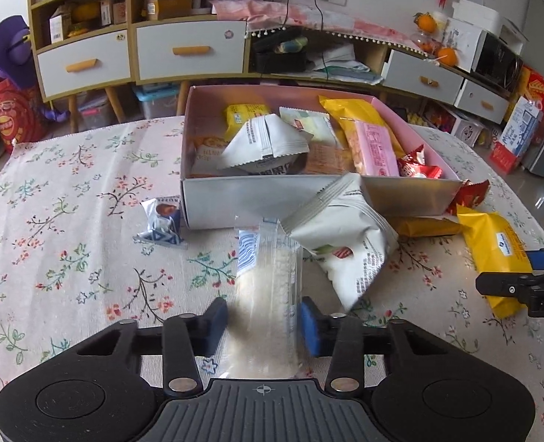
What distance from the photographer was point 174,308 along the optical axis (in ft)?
0.52

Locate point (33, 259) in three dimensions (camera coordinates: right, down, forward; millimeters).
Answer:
(-196, 28, 163)

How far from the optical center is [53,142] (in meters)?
0.28

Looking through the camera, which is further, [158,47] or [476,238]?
[158,47]

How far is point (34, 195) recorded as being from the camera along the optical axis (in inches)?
8.36

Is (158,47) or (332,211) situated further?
(158,47)

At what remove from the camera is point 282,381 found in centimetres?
6.0

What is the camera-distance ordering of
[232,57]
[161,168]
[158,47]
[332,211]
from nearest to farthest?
1. [332,211]
2. [161,168]
3. [158,47]
4. [232,57]

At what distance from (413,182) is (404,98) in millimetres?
1303

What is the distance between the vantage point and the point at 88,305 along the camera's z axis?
14.9 centimetres

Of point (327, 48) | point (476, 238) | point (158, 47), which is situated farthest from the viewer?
point (327, 48)

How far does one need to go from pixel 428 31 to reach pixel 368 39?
492 millimetres

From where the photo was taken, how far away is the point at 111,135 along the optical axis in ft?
0.97

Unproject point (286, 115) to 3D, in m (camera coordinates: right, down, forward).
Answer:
(0.017, -0.126, 0.316)

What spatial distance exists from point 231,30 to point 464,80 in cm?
109.1

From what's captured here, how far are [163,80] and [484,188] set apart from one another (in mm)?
965

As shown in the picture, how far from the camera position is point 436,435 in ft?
0.12

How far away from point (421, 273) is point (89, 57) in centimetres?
106.5

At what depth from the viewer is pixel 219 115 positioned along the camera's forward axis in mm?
327

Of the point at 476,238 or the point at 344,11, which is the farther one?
the point at 344,11

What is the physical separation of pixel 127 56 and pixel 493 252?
3.407ft

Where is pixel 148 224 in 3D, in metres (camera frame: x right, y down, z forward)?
(-0.090, 0.002, 0.187)

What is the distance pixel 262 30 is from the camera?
774mm
